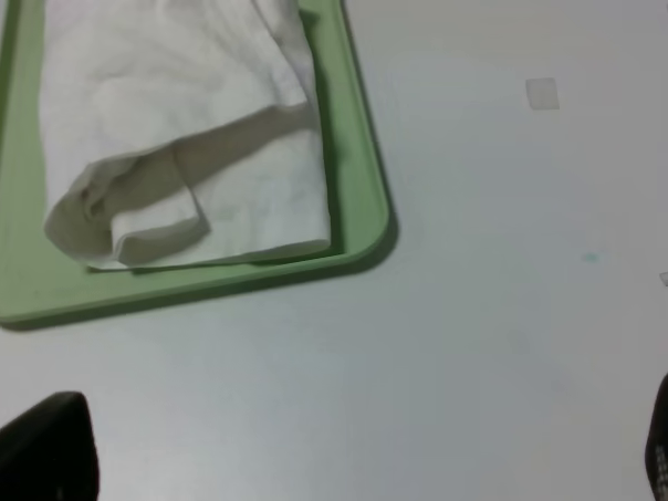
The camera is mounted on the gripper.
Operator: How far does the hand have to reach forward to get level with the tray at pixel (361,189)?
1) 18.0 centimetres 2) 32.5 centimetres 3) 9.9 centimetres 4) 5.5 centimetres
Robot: 2) 32.5 centimetres
